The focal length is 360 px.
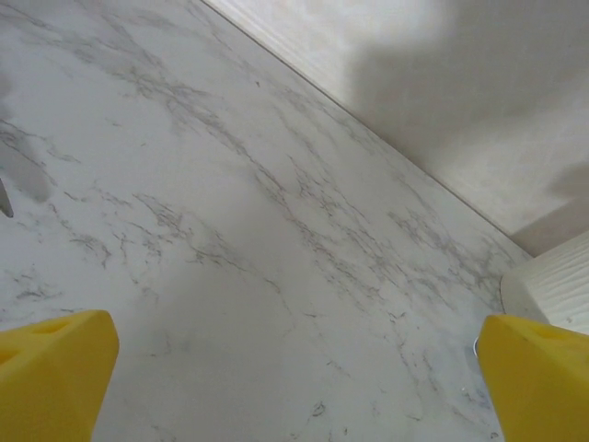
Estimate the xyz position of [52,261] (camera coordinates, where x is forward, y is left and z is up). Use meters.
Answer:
(0.205, 0.138, -0.024)

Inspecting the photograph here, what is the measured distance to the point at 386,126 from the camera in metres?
0.573

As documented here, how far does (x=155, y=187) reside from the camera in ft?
0.897

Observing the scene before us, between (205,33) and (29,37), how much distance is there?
20.0 centimetres

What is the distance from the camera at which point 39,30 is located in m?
0.284

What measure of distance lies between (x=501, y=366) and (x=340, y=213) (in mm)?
317

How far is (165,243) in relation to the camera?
0.832ft

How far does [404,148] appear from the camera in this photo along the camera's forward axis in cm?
59.9

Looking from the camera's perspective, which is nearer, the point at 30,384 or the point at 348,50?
the point at 30,384

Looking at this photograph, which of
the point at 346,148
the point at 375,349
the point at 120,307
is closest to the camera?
the point at 120,307

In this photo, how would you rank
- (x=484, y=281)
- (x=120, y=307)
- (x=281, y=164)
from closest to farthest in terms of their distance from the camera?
(x=120, y=307) < (x=281, y=164) < (x=484, y=281)

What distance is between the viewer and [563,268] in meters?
0.481

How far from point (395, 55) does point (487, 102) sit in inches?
6.18

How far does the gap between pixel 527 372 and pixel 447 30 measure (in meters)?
0.495

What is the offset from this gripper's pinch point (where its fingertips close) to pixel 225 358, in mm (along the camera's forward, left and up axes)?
(141, 46, -62)

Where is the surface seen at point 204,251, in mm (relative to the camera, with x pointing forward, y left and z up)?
(270, 66, -24)

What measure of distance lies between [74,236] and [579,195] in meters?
0.754

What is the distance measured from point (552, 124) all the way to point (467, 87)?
0.151m

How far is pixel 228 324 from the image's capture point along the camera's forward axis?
0.822ft

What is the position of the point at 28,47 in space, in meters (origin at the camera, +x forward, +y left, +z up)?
(0.269, 0.200, 0.130)

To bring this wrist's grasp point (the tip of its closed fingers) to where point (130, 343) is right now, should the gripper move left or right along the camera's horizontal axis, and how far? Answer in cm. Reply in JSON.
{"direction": "left", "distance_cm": 9.5}

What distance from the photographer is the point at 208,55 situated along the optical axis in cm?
40.9

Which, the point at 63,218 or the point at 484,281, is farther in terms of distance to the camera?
the point at 484,281

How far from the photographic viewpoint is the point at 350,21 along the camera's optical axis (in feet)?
1.535

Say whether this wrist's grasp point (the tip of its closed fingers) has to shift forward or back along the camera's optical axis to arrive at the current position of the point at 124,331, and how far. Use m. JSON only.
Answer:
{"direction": "forward", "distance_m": 0.113}

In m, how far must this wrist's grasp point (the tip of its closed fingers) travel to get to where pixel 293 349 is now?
0.189
